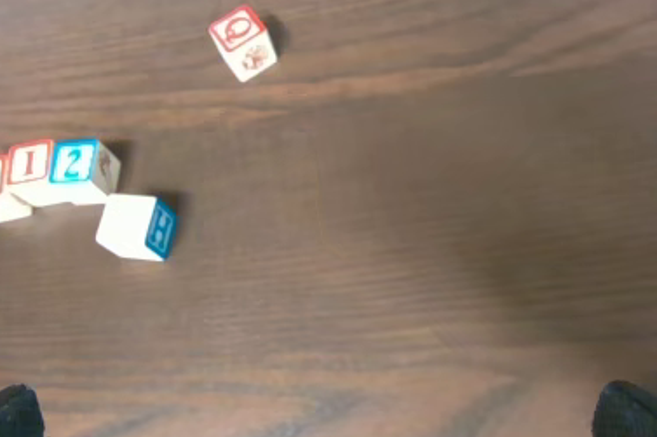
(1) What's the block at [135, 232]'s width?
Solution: roughly 4.1 cm
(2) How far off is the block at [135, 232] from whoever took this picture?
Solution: roughly 31.7 cm
